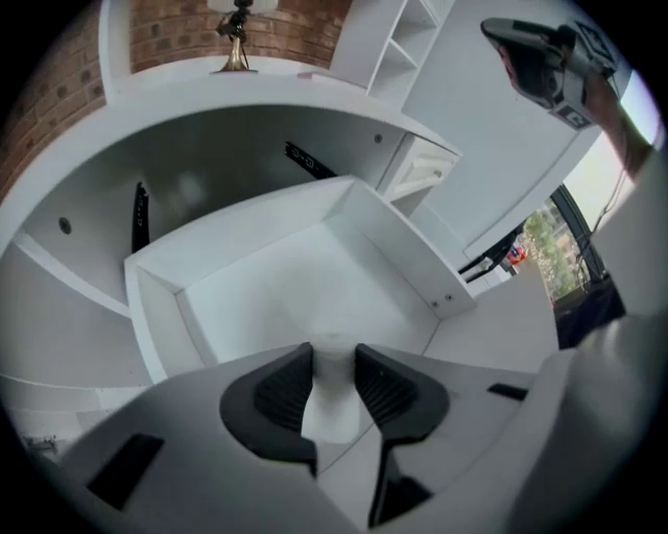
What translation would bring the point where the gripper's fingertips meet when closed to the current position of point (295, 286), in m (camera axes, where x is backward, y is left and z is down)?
(-0.097, 0.054, -0.026)

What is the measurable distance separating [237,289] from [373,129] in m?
0.325

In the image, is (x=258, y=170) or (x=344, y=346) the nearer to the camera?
(x=344, y=346)

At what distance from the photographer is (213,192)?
357 millimetres

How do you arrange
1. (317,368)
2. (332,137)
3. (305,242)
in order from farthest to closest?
(332,137) > (305,242) > (317,368)

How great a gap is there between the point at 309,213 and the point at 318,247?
5.5cm

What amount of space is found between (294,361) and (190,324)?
155 millimetres

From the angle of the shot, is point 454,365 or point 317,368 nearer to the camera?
point 454,365

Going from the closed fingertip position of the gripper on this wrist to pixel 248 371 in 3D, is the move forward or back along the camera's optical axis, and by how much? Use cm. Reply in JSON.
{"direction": "back", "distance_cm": 4.7}

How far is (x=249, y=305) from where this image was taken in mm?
178

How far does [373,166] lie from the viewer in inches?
9.92

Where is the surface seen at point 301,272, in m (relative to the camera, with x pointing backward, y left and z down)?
(-0.218, 0.041, 0.010)

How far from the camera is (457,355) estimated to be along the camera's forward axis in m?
0.158

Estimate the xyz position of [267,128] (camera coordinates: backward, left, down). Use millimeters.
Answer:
(-346, 179, -391)

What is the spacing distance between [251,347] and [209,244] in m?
0.126

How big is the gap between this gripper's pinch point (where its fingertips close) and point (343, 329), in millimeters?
94

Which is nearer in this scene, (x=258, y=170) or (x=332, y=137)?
(x=332, y=137)

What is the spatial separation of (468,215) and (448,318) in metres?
0.964

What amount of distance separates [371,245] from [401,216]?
0.240 feet

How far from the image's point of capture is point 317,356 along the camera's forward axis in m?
0.102

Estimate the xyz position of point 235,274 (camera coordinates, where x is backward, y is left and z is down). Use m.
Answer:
(-0.187, 0.124, 0.012)

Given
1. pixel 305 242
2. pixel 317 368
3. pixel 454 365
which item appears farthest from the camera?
pixel 305 242

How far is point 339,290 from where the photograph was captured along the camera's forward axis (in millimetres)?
221

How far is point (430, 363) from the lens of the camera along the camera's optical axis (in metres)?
0.068

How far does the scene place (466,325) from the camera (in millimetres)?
185

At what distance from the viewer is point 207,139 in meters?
0.276

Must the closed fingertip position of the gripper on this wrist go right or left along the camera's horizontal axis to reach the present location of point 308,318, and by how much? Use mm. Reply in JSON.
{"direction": "left", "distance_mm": 36}
